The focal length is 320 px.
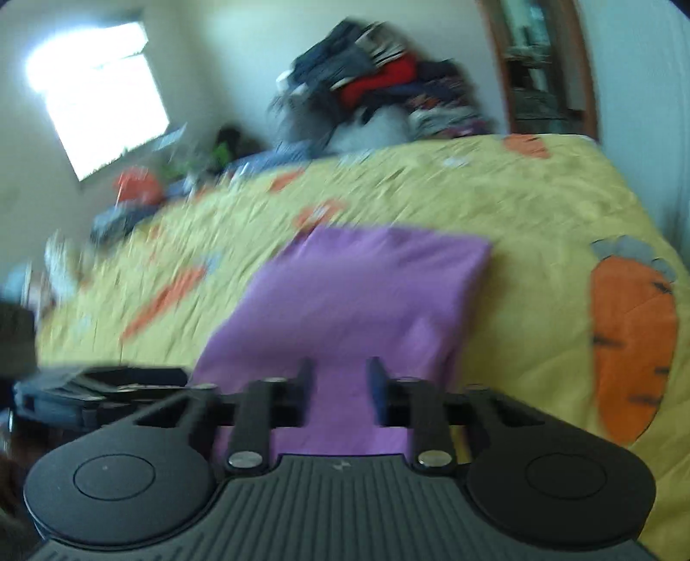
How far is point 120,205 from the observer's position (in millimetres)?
1366

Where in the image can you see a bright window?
(99, 95)

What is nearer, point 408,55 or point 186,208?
point 186,208

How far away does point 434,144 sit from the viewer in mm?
658

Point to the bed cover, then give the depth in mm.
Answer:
[518,194], 374 mm

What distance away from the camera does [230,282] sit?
440mm

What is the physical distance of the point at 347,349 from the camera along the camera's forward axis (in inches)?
9.26

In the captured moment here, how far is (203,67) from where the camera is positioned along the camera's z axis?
8.353 feet

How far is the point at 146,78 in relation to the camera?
2.095m

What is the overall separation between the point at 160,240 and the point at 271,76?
8.078 ft

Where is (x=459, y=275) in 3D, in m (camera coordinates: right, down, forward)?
(0.103, -0.015, 0.272)

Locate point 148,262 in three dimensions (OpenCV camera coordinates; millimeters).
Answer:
(-451, -67, 648)

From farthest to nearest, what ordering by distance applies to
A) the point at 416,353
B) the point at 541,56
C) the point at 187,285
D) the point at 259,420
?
1. the point at 541,56
2. the point at 187,285
3. the point at 416,353
4. the point at 259,420

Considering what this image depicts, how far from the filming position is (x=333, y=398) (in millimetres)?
186

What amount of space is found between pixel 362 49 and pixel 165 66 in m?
2.083

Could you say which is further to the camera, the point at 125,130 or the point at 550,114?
the point at 550,114

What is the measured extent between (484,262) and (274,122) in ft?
7.119

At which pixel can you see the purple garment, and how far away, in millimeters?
(367,294), 273 millimeters

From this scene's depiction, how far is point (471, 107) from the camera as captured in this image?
1800mm

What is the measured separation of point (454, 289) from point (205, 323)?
29.2 centimetres
